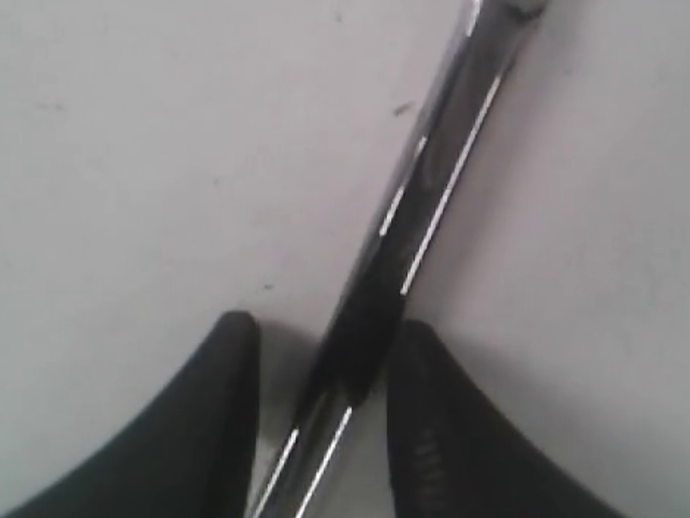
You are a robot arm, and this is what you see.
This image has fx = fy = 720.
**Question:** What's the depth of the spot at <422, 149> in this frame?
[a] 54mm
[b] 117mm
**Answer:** b

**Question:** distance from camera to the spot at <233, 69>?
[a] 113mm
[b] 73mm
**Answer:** a

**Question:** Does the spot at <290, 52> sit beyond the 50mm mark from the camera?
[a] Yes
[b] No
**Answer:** a

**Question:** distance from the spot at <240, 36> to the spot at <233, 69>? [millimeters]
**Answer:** 5mm

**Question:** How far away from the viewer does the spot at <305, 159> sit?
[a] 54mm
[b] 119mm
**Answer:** b

